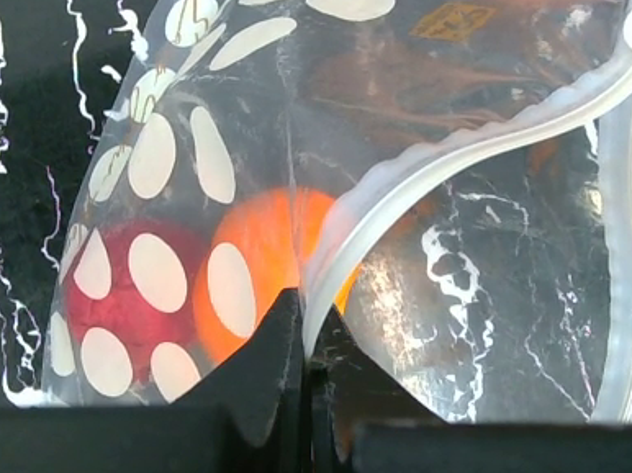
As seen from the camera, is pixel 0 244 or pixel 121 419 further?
pixel 0 244

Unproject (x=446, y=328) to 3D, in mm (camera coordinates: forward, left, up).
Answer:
(327, -67, -47)

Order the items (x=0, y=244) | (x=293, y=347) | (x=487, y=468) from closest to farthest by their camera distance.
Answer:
(x=487, y=468)
(x=293, y=347)
(x=0, y=244)

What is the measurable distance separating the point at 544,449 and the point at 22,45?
34.9 centimetres

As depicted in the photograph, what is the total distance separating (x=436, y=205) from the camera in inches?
12.91

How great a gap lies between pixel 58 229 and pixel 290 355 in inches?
9.86

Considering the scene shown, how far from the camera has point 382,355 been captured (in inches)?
12.77

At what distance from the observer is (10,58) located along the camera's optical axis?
0.32 meters

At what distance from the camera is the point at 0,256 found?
1.043ft

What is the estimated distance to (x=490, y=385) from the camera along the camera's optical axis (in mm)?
327

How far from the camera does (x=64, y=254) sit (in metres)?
0.32

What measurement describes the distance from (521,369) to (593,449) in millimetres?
313

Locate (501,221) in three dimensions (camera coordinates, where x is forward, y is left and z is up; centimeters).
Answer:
(33.1, -9.6, 0.8)

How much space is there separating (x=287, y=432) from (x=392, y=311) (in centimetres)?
24.8

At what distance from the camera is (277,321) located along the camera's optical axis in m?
0.12

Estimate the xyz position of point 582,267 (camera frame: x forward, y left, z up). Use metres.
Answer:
(0.331, -0.139, -0.016)

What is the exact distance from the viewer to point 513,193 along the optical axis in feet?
1.08

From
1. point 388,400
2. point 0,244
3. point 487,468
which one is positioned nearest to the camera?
point 487,468

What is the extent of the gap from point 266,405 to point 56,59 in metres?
0.29

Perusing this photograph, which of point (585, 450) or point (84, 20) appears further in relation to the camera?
point (84, 20)

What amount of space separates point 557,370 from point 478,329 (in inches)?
1.83

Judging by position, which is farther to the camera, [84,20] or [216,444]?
[84,20]

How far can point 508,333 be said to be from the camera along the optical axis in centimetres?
32.9
